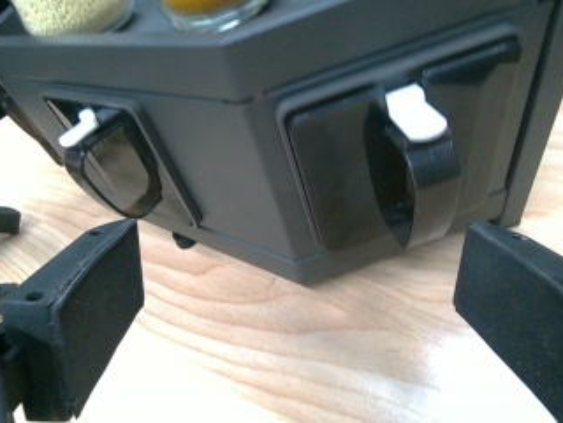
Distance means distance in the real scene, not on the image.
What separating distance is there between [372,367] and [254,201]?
0.301 ft

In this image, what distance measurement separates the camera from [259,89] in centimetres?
11.8

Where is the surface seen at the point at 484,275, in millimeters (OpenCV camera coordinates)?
(47, 15, 90)

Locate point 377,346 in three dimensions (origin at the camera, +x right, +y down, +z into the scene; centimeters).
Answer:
(4.4, 6.3, 17.9)

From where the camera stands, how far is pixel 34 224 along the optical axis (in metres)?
0.32

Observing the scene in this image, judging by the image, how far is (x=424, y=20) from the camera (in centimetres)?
11.7

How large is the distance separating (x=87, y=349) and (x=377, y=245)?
0.14m

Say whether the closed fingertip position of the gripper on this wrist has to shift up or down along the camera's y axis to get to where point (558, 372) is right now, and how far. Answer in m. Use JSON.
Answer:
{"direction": "down", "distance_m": 0.023}

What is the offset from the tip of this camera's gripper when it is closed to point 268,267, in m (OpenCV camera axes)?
(-0.011, 0.022, 0.084)

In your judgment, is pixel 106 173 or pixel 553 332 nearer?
pixel 553 332

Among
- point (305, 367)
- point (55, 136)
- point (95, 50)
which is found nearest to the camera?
point (95, 50)

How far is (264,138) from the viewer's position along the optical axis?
0.426 feet

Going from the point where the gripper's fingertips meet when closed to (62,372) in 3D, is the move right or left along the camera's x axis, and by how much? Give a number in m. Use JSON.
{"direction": "left", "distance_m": 0.041}

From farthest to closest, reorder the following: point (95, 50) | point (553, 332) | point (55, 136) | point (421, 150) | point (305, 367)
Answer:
point (55, 136)
point (305, 367)
point (95, 50)
point (421, 150)
point (553, 332)

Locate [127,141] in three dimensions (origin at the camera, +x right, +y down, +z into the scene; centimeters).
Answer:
(-7.2, -3.2, 17.4)

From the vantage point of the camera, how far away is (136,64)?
13.8cm

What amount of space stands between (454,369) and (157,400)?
139 mm

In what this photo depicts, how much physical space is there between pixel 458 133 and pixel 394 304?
8.9 cm

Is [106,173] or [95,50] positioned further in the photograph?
[106,173]

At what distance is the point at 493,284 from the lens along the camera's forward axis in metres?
0.09

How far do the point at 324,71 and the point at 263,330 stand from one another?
0.13 meters

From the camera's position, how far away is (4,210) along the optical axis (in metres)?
0.30

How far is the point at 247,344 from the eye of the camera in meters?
0.20

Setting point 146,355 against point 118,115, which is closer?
point 118,115

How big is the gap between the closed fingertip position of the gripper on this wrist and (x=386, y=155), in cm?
4.6

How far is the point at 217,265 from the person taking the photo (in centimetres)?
23.2

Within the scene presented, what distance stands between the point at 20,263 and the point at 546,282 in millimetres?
333
